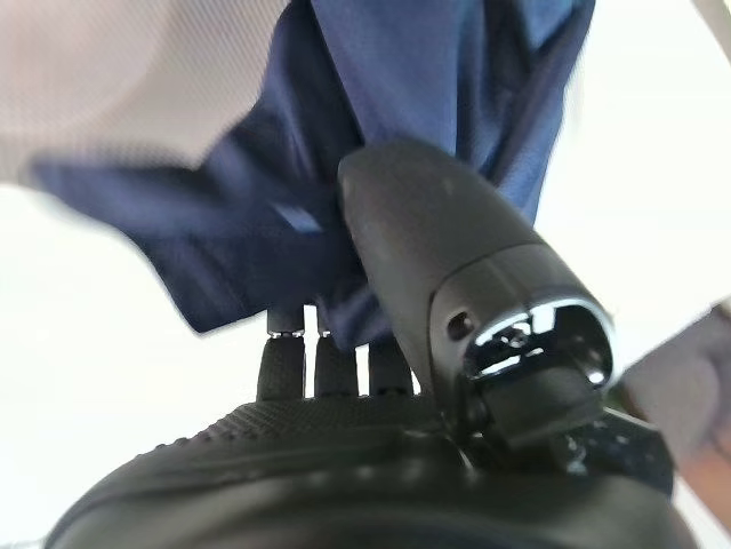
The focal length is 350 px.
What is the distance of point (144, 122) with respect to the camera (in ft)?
0.621

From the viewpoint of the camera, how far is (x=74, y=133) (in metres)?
0.180

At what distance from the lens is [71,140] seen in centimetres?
18.2

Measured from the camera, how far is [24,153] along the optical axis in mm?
178

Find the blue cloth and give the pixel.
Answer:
[456,103]
